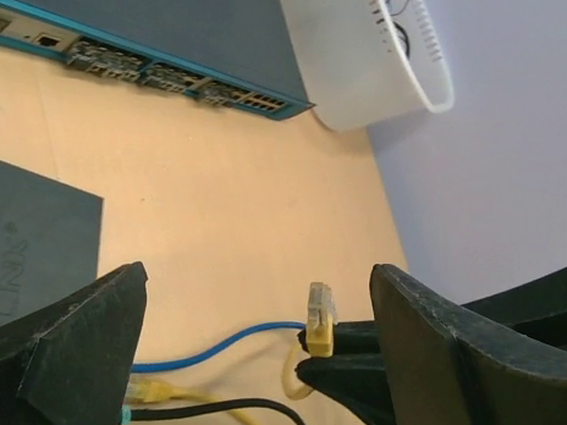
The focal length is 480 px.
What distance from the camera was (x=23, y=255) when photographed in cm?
24.5

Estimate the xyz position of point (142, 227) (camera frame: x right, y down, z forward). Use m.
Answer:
(-0.103, 0.011, 0.348)

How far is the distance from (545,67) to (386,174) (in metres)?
0.285

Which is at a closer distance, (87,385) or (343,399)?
(87,385)

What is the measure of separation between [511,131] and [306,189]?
0.372 m

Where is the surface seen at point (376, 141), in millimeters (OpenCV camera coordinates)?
(164, -126, 846)

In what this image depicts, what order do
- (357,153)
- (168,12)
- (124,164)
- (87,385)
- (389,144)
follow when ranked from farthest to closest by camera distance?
(389,144), (357,153), (168,12), (124,164), (87,385)

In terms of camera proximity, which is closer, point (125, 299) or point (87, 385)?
point (87, 385)

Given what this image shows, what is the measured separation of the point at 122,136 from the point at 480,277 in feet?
2.051

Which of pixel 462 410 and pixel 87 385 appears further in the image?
pixel 87 385

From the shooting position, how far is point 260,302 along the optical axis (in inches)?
17.24

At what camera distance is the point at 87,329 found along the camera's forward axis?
4.12 inches

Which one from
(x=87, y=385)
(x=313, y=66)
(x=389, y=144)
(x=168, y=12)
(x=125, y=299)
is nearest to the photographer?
(x=87, y=385)

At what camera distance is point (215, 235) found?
41.2cm

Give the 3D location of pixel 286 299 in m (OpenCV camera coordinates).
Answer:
(0.003, 0.087, 0.473)

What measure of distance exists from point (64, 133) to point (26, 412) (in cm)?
27.2

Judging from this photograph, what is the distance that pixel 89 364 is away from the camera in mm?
105

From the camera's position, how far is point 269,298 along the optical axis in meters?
0.450

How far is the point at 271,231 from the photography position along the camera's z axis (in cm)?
48.8

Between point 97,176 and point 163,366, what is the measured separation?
0.453ft

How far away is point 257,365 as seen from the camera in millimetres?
409

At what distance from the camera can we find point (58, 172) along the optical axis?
0.303 meters

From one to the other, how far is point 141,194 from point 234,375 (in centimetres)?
16.1
